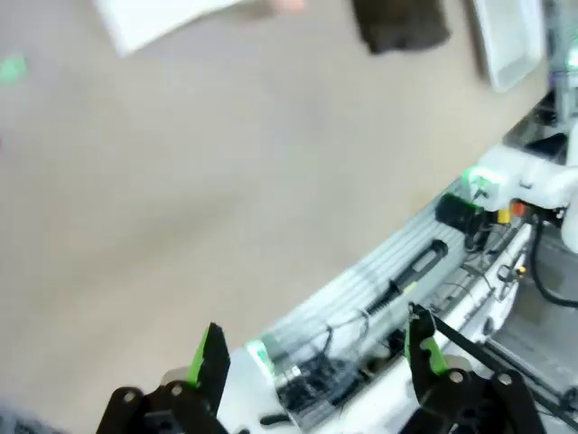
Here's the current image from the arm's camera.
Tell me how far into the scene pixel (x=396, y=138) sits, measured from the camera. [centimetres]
37.9
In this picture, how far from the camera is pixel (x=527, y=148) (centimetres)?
171.8
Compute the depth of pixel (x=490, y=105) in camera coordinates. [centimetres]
47.5
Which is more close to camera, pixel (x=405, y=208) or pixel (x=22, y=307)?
pixel (x=22, y=307)
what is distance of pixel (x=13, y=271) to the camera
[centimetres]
20.7
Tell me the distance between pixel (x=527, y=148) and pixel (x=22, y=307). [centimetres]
242.0
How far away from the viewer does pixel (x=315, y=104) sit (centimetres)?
30.6
